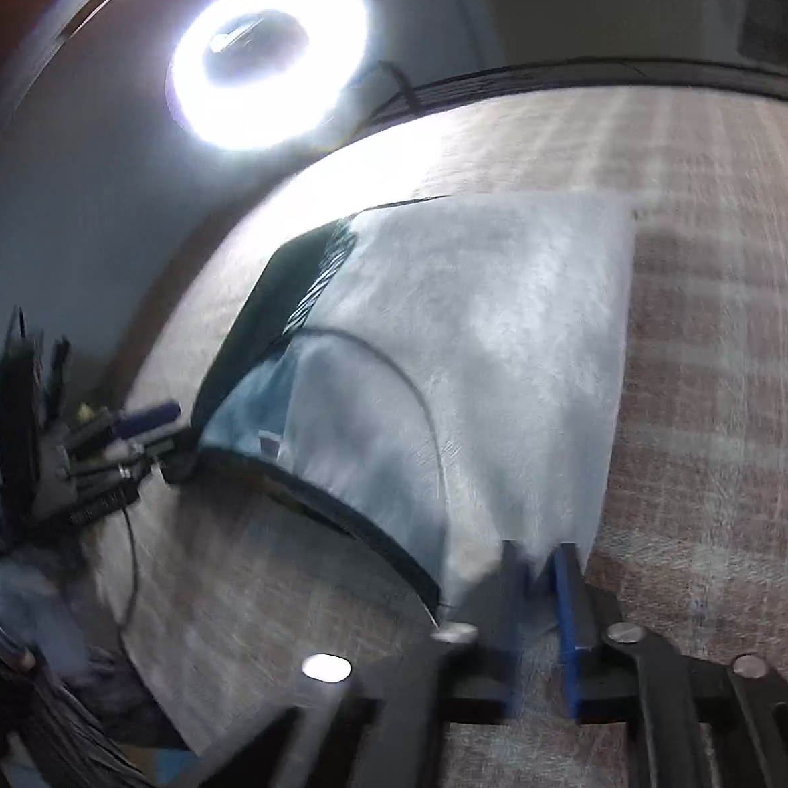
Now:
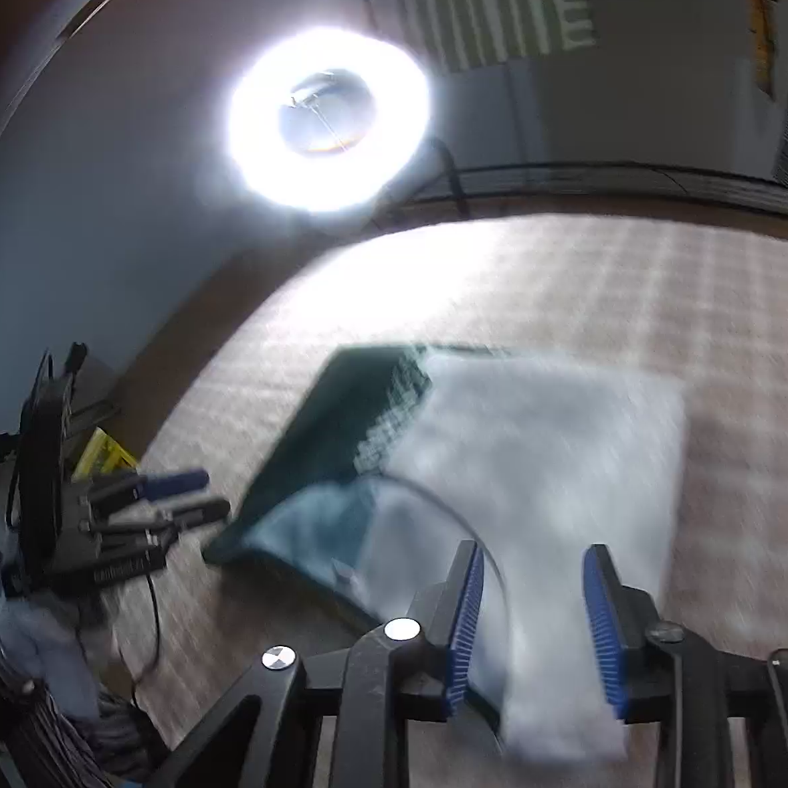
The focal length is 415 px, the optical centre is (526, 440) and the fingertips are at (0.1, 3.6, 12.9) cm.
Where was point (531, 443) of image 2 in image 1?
[460, 270]
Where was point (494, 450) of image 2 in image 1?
[420, 283]
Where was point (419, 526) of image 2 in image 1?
[340, 370]
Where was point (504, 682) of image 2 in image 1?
[440, 539]
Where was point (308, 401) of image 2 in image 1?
[250, 297]
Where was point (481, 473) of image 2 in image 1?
[406, 307]
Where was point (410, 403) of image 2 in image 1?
[338, 262]
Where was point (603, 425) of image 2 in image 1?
[539, 241]
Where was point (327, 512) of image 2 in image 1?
[259, 387]
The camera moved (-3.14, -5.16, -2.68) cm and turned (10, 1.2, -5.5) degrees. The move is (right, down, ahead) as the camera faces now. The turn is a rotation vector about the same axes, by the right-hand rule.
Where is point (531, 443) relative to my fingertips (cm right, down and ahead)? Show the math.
In image 1: (460, 270)
Lens distortion: too large to triangulate
Depth by eye ≈ 22.9 cm
Right of the camera = (x − centre x) × depth / focal length = (531 − 526) × 22.9 / 415 = 0.3 cm
Down from the camera = (y − centre y) × depth / focal length = (443 − 440) × 22.9 / 415 = 0.2 cm
From the fingertips = (right, down, depth) − fingertips = (0.3, 0.2, 22.9) − (0.1, 3.6, 12.9) = (0.2, -3.4, 10.0) cm
Between the fingers? no
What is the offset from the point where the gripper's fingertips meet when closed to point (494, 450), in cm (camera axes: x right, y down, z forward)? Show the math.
In image 1: (420, 283)
Lens distortion: too large to triangulate
Depth by eye ≈ 23.0 cm
Right of the camera = (x − centre x) × depth / focal length = (494 − 526) × 23.0 / 415 = -1.8 cm
Down from the camera = (y − centre y) × depth / focal length = (450 − 440) × 23.0 / 415 = 0.6 cm
From the fingertips = (right, down, depth) − fingertips = (-1.8, 0.6, 23.0) − (0.1, 3.6, 12.9) = (-1.9, -3.0, 10.1) cm
Between the fingers? no
